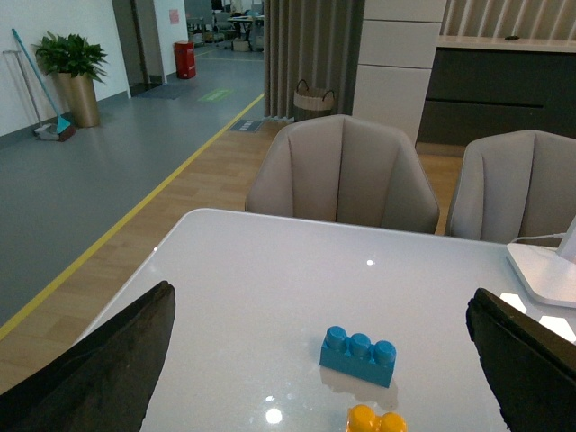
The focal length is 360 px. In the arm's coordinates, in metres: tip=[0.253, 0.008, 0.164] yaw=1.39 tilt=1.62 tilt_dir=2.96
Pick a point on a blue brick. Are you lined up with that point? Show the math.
Blue brick: at (357, 355)
Where the gripper would land if lowered vertically: below the picture
Gap right in the picture ≈ 0.087 m
Gap up in the picture ≈ 0.241 m
Picture right, in the arm's axes = (cos(yaw), sin(yaw)) = (cos(1.39), sin(1.39)) = (0.180, 0.984)
Picture up, in the arm's axes = (-sin(yaw), cos(yaw)) = (-0.984, 0.180)
Move = gap right × picture right + gap up × picture up = 0.087 × (0.180, 0.984) + 0.241 × (-0.984, 0.180) = (-0.221, 0.129) m
Goal = tip + move = (0.253, 0.008) + (-0.221, 0.129) = (0.032, 0.137) m
Length of the move = √((-0.221)² + 0.129²) = 0.256 m
Lined up (within 0.02 m)? 0.256 ≥ 0.02, so no
